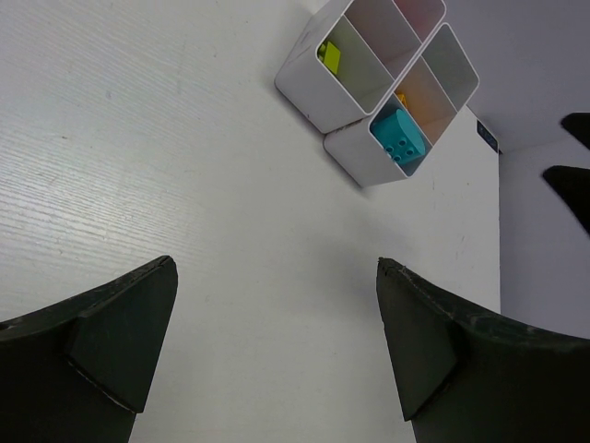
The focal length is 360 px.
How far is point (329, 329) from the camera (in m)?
0.418
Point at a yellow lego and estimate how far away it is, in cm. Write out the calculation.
Position in the image: (328, 54)
Opposite edges: (321, 45), (338, 65)
Apparent size = sqrt((338 - 321)**2 + (65 - 45)**2) = 26 px
True size ~ 2.6 cm
Distance = focal length * true size / apparent size = 360 * 2.6 / 26 = 36.0 cm
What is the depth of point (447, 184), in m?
0.647
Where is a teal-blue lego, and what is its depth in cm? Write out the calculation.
Position in the image: (396, 131)
Opposite edges: (386, 117), (414, 159)
Apparent size = sqrt((414 - 386)**2 + (159 - 117)**2) = 50 px
True size ~ 5.7 cm
Distance = focal length * true size / apparent size = 360 * 5.7 / 50 = 41.0 cm
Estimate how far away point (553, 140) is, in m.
0.800
